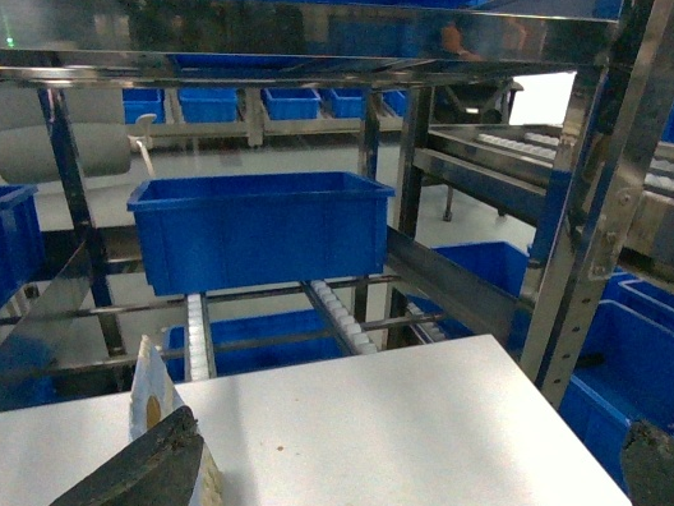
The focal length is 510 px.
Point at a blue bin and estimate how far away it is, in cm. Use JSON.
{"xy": [230, 231], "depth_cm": 88.9}
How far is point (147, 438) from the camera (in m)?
0.088
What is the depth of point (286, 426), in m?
0.489
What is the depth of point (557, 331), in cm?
72.6
